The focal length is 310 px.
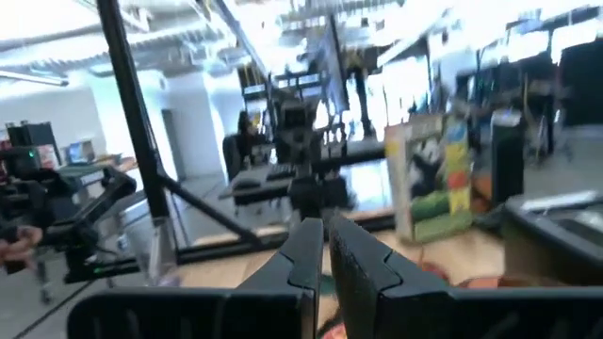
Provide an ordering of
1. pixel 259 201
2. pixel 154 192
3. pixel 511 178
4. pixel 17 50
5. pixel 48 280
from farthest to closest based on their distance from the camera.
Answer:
1. pixel 17 50
2. pixel 48 280
3. pixel 511 178
4. pixel 259 201
5. pixel 154 192

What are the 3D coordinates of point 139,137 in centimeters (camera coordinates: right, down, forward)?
(-36.1, -7.7, 68.7)

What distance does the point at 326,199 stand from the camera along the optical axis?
749 millimetres

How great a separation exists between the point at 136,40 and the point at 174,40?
0.558m

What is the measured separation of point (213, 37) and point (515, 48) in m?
4.137

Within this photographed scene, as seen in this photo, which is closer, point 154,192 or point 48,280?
point 154,192

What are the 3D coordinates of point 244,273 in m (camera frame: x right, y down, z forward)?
(-0.117, 0.219, 0.654)

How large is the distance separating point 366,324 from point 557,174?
412.5 cm

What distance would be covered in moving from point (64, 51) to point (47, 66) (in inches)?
10.36

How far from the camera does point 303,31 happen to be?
4.333 metres

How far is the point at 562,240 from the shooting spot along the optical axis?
27.5cm

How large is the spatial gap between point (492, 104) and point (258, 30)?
344.8cm

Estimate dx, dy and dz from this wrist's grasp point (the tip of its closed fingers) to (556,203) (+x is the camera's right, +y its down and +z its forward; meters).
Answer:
(0.284, 0.018, 0.236)

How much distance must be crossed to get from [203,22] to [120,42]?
13.405ft

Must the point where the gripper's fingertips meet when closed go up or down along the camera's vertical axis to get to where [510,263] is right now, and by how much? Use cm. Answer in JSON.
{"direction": "down", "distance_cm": 9.2}

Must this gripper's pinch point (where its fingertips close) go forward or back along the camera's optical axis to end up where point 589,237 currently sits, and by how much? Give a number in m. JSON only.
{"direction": "forward", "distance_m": 0.170}

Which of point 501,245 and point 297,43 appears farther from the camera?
point 297,43

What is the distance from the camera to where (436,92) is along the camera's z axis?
435.5 centimetres

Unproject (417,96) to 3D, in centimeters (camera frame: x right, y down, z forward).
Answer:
(171.0, -108.5, 437.7)

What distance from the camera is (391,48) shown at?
4306 mm

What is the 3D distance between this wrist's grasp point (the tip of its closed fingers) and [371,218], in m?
0.720

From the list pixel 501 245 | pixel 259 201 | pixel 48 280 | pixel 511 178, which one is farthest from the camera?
pixel 48 280

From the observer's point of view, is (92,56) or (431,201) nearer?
(431,201)

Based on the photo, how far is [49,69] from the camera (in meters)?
3.535

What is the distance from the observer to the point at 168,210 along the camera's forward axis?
0.722 m

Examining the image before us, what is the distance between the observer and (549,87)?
3860 millimetres

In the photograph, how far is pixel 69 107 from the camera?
3.595 metres
